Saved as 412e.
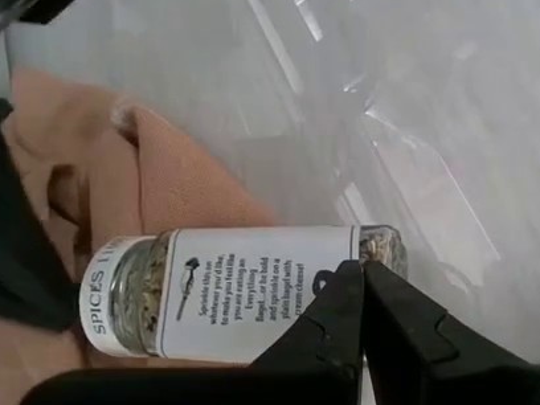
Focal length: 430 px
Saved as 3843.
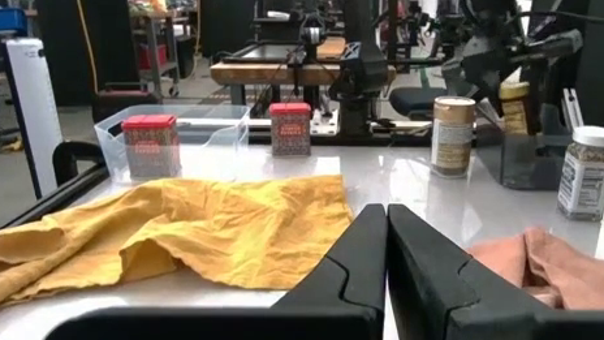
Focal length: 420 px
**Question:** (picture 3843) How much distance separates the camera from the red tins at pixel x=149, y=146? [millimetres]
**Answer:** Estimated at 609 millimetres.

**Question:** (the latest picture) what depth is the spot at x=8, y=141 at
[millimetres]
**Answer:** The depth is 3670 millimetres.

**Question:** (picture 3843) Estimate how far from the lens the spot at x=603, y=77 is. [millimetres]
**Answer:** I'd estimate 2687 millimetres.

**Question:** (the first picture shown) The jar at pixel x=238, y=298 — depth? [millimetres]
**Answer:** It's roughly 124 millimetres from the lens.

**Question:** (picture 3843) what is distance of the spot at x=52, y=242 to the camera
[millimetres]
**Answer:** 431 millimetres, roughly.

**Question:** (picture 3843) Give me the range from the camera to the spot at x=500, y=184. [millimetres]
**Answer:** Its depth is about 575 millimetres.

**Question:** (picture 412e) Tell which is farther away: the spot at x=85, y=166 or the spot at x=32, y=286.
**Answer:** The more distant is the spot at x=85, y=166.

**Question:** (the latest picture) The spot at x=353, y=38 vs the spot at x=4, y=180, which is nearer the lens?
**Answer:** The spot at x=353, y=38 is the nearer one.

